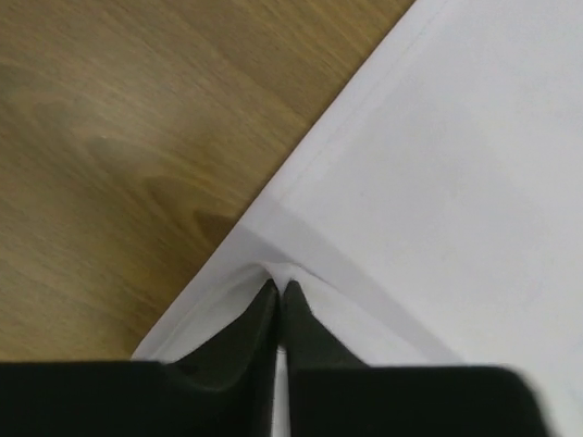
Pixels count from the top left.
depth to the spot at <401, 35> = 19.9 cm
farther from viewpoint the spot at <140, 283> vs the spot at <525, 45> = the spot at <525, 45>
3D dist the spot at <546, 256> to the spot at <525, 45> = 11.5 cm
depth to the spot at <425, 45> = 20.2 cm
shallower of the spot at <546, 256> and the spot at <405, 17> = the spot at <405, 17>
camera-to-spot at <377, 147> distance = 20.2 cm
